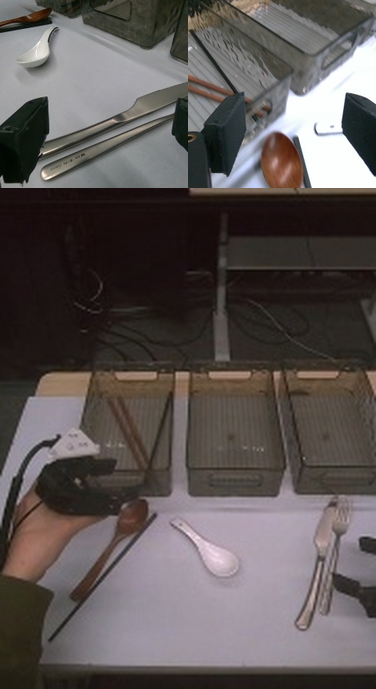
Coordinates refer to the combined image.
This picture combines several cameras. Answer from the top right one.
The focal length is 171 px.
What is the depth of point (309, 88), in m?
0.248
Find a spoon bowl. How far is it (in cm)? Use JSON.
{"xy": [282, 162], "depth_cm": 18.0}
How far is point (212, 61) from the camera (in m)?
0.274
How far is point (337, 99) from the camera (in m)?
0.249
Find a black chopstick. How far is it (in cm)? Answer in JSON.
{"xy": [302, 160], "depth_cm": 19.4}
